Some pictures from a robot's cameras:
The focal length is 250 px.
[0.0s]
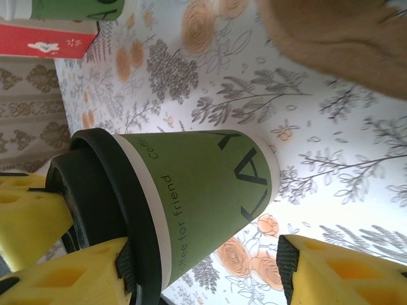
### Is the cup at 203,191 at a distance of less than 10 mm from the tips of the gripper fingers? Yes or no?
No

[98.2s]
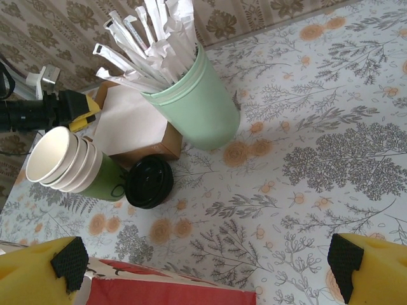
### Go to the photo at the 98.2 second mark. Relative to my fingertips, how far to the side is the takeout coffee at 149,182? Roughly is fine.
Left by 96 mm

